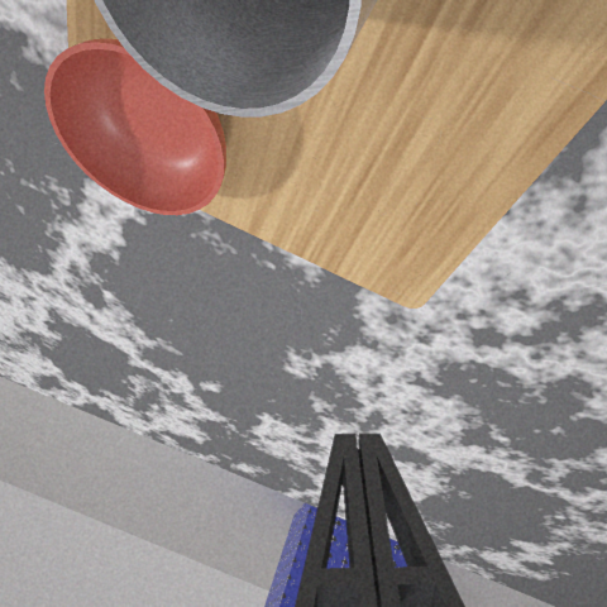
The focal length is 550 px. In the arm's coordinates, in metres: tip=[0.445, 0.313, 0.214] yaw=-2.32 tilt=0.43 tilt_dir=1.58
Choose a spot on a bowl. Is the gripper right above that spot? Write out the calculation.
Bowl: at (134, 130)
Where the gripper would land: (470, 30)
Error right in the image ≈ -0.169 m
Error up in the image ≈ -0.074 m
Image right, in the arm's axes = (cos(yaw), sin(yaw)) = (cos(-2.32), sin(-2.32)) = (-0.681, -0.732)
Image up, in the arm's axes = (-sin(yaw), cos(yaw)) = (0.732, -0.681)
Move = error right × image right + error up × image up = -0.169 × (-0.681, -0.732) + (-0.074) × (0.732, -0.681) = (0.061, 0.174) m
Target = tip + move = (0.445, 0.313) + (0.061, 0.174) = (0.506, 0.487) m
Distance to move = √(0.061² + 0.174²) = 0.184 m
Lined up (within 0.02 m)? 0.184 ≥ 0.02, so no
